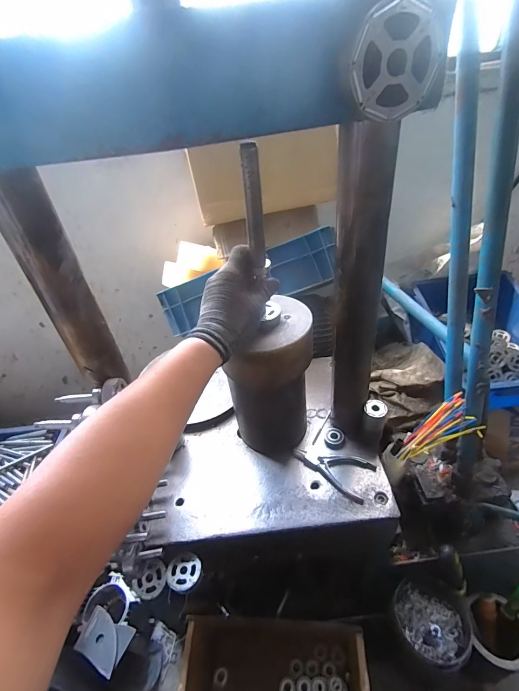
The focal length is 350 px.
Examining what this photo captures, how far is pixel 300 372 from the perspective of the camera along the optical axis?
52.0cm

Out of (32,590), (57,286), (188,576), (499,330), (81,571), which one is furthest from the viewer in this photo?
(499,330)

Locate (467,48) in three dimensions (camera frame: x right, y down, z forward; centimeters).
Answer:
(25.7, -36.7, 42.7)

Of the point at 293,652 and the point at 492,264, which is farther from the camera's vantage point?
the point at 293,652

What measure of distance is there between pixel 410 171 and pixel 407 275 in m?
0.313

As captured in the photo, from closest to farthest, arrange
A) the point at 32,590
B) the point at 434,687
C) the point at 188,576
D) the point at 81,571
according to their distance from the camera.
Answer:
the point at 32,590 → the point at 81,571 → the point at 188,576 → the point at 434,687

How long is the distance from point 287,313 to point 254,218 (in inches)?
6.14

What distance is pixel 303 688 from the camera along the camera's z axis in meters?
0.678

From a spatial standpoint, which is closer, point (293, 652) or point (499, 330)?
point (293, 652)

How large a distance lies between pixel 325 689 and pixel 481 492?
48.9 cm

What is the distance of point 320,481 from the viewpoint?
1.894 ft

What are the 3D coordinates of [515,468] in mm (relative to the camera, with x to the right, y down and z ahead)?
(731, 351, 989)

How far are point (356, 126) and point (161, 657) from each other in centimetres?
104.1

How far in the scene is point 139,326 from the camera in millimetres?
1159

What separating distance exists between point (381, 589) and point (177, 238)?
3.254 feet

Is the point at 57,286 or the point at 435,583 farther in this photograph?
the point at 435,583

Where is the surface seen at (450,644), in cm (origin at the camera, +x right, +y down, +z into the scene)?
(32.8, 51.5, 59.6)

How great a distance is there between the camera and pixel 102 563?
10.65 inches

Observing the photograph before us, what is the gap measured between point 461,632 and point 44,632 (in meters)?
0.700

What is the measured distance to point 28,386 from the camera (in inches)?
49.60

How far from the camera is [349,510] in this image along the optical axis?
0.533m

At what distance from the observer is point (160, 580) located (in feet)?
1.706

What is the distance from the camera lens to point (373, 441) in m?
0.607
